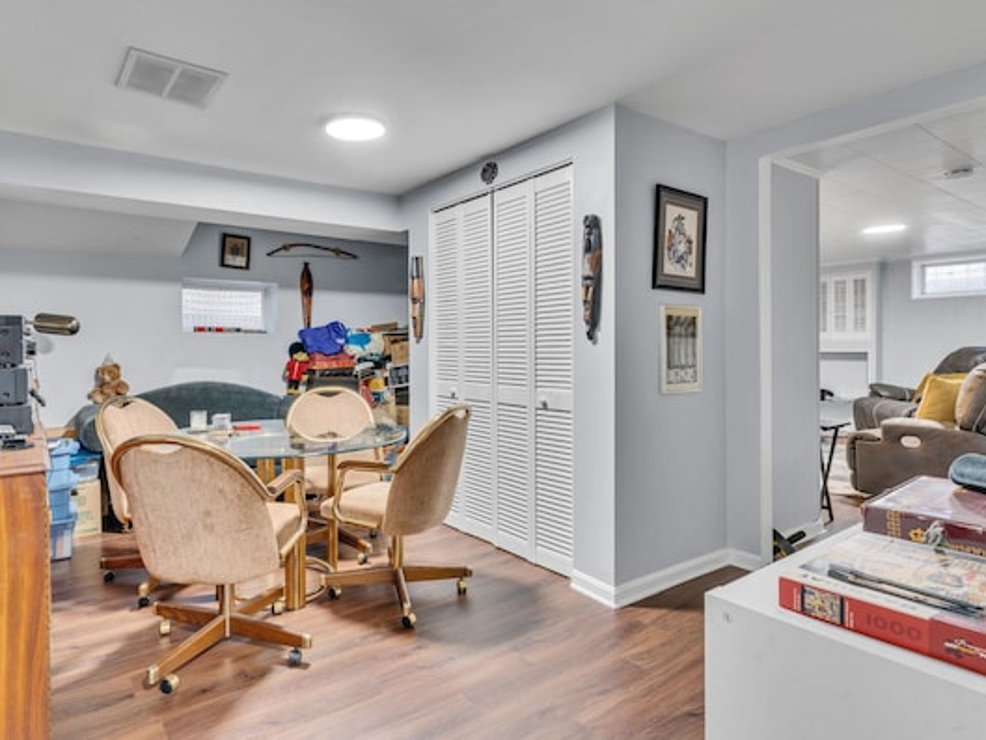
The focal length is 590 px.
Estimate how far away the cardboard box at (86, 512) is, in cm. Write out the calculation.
Edge pixels: (87, 480), (88, 537)
Actual size ≈ 37.3 cm
Size in the image = √((88 - 87)² + (537 - 480)²) = 57 px
Depth = focal length × actual size / size in the image = 590 × 37.3 / 57 = 386.1 cm
